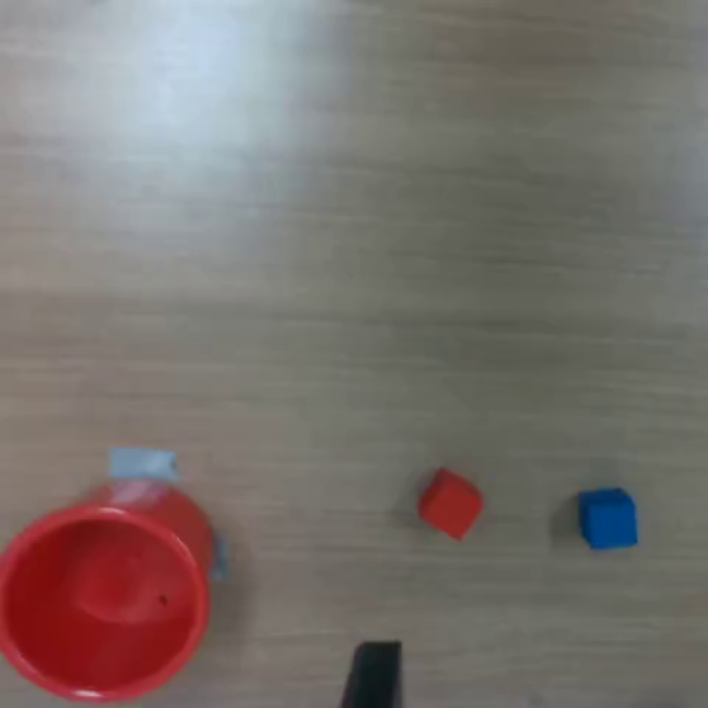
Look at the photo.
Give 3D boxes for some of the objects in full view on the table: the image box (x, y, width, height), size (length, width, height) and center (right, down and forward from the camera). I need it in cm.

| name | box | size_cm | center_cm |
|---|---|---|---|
| red cube | [419, 469, 65, 71] | [2.8, 2.8, 2.8] | [5.3, 7.9, 48.8] |
| blue cube | [578, 488, 61, 62] | [2.9, 2.7, 2.6] | [14.0, 9.2, 49.2] |

